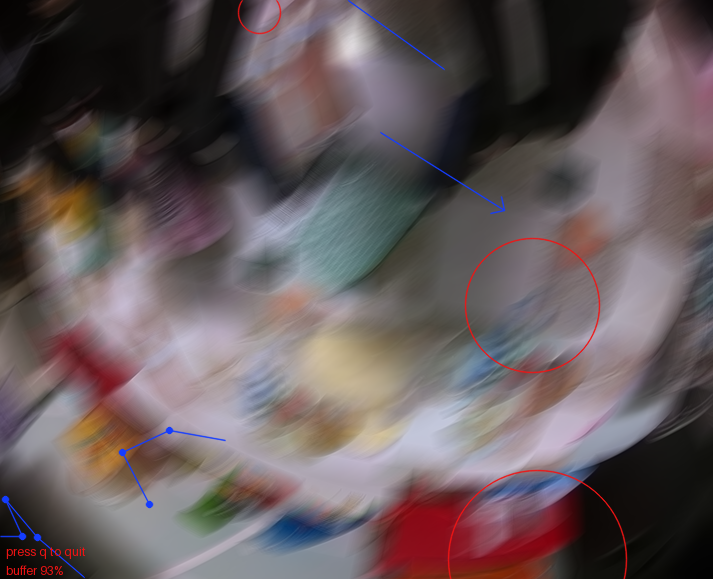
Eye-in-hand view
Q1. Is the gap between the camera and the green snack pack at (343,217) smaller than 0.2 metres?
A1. yes

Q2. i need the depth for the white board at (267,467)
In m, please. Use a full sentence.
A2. In this image, the depth of the white board at (267,467) is roughly 0.226 metres.

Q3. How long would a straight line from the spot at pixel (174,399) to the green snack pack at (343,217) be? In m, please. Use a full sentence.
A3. Going straight from the spot at pixel (174,399) to the green snack pack at (343,217) covers 0.302 metres.

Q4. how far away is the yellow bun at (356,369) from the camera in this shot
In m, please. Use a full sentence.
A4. Measured from the camera, the yellow bun at (356,369) is 0.119 metres away.

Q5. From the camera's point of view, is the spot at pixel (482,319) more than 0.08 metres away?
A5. yes

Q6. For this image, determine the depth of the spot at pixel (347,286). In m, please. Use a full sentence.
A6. From the lens, the spot at pixel (347,286) is about 0.124 metres away.

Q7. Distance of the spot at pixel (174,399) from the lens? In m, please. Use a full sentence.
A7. From where the picture was taken, the spot at pixel (174,399) is about 0.244 metres away.

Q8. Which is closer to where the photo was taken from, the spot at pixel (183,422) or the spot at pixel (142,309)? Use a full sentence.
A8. In this photo, of the spot at pixel (183,422) and the spot at pixel (142,309), the one closer to the camera is the spot at pixel (142,309).

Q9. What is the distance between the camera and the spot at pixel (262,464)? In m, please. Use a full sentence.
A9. The spot at pixel (262,464) appears at a camera distance of 0.227 metres.

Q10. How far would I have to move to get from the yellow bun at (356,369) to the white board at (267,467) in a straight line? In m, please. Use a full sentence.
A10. The Euclidean distance from the yellow bun at (356,369) to the white board at (267,467) measures 0.217 metres.

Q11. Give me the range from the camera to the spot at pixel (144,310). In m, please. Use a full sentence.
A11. The depth of the spot at pixel (144,310) is 0.209 metres.

